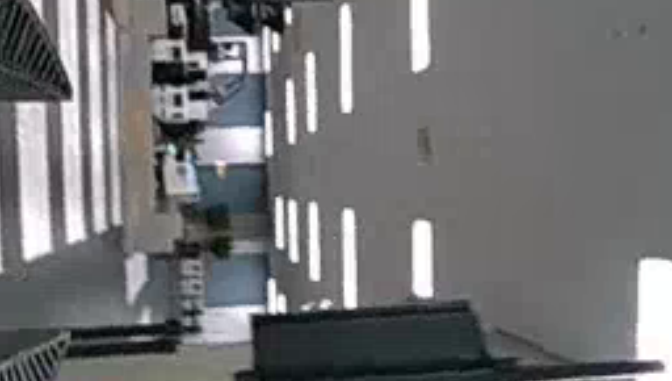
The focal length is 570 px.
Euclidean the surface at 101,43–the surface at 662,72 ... 181.4 in
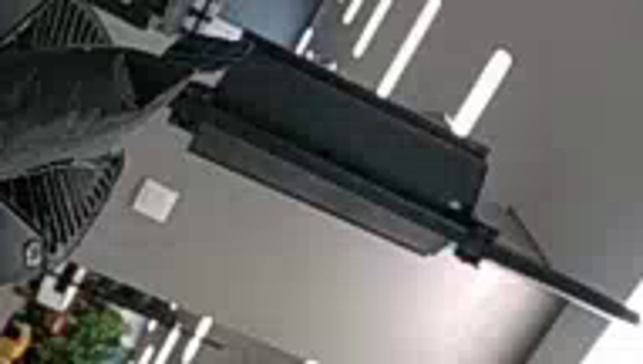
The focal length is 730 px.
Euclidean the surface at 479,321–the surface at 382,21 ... 228.9 in
